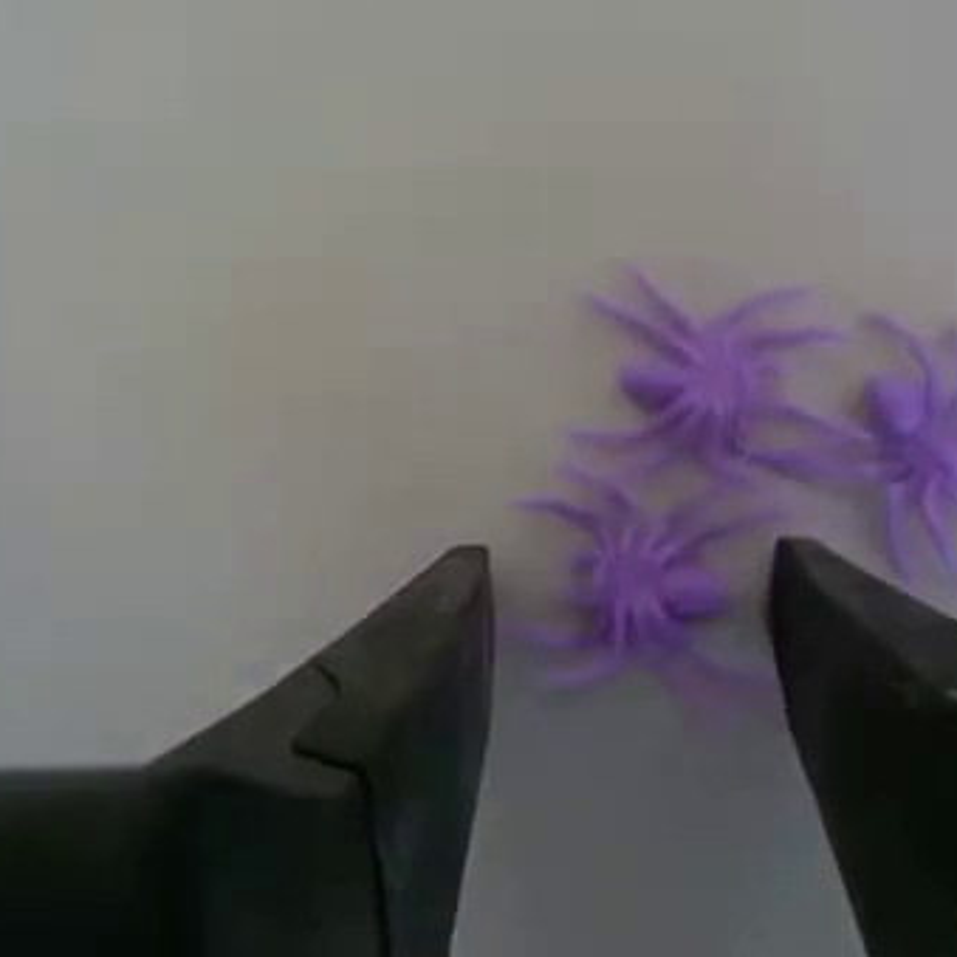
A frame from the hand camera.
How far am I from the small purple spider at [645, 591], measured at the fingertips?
approx 0.3 cm
